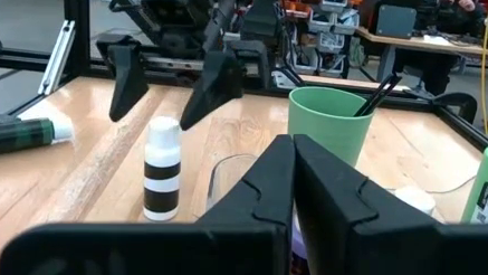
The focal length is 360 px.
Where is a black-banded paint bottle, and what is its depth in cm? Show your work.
Location: (1, 139)
Endpoints: (21, 120), (26, 148)
Size in pixels = sqrt((26 - 21)^2 + (148 - 120)^2) = 28 px
Real size: about 3.3 cm
Depth = focal length * real size / size in pixels = 360 * 3.3 / 28 = 42.4 cm
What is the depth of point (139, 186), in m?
0.39
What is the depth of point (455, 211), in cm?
41.8
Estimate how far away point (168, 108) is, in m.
0.60
